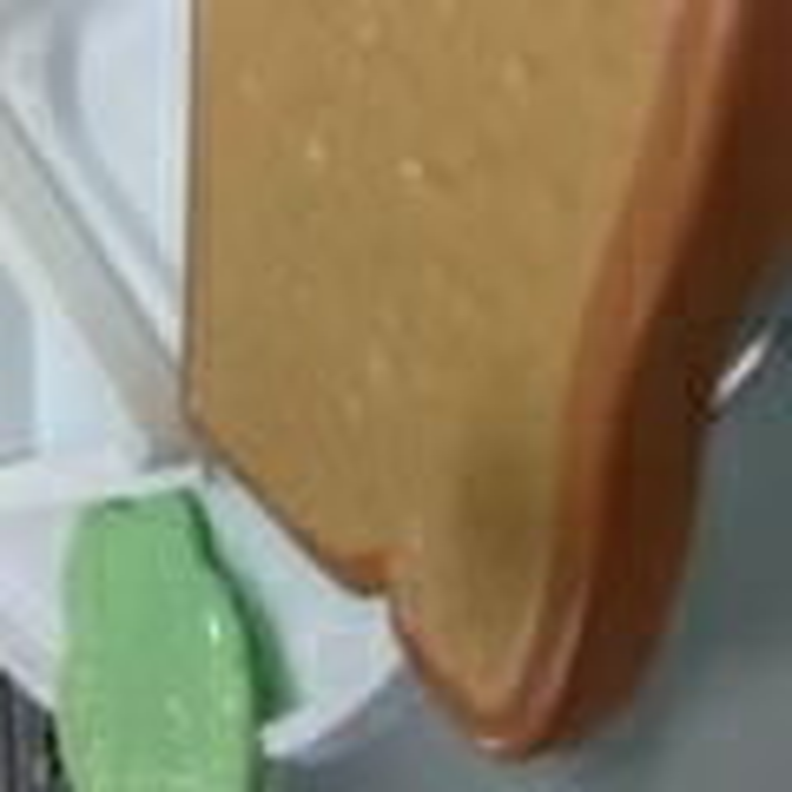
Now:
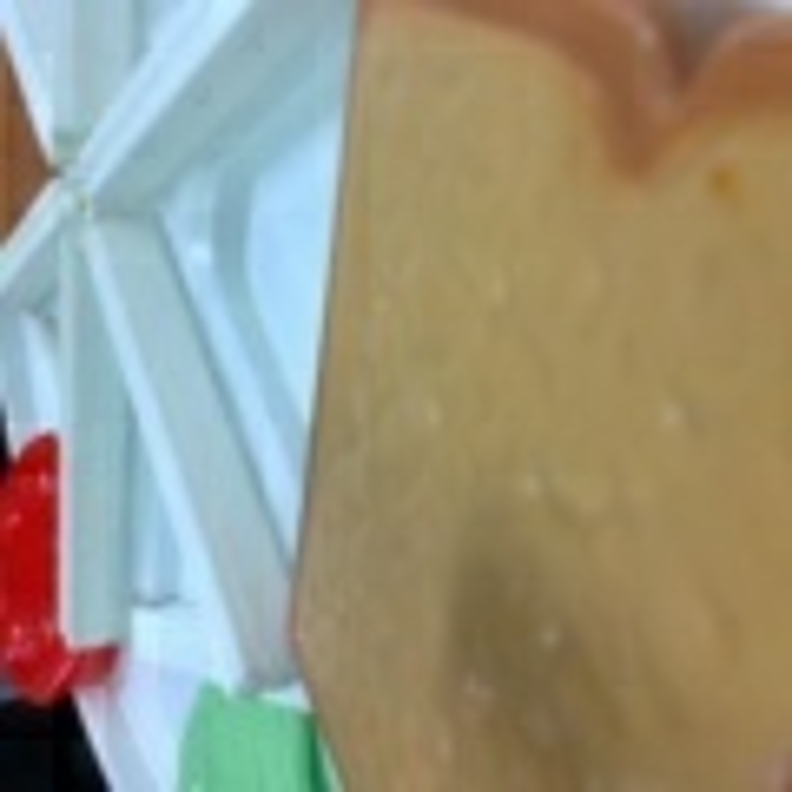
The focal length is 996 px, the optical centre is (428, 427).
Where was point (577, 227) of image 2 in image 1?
out of view
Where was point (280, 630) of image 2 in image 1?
[173, 411]
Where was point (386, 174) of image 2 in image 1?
out of view
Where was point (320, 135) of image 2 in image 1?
out of view
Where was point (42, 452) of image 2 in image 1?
out of view
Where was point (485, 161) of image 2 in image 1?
out of view
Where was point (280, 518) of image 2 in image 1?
[157, 326]
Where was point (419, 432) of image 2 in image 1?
[304, 171]
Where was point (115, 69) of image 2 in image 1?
out of view
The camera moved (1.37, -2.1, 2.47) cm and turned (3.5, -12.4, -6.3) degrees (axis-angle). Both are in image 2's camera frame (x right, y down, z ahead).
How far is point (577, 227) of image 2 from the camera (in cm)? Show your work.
Same point in image 1: out of view, so can't triangulate
Estimated depth ≈ 6.0 cm
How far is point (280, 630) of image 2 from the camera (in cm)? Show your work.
Same point in image 1: (173, 411)
Lens distortion: small
Without the rotation = (173, 411) rotated by (-3.5, 12.4, 6.3) degrees = (393, 456)
Parallax in y = 456 - 630 = -174 px
Pixels from centre = 456 - 427 = 29 px
Depth = (focal length × move down - pixels from centre × move ahead) / parallax = (996 × (-2.1) - 29 × 2.47) / (-174) = (-2091.6 - 71.63) / (-174) = -2163.23 / (-174) = 12.4 cm
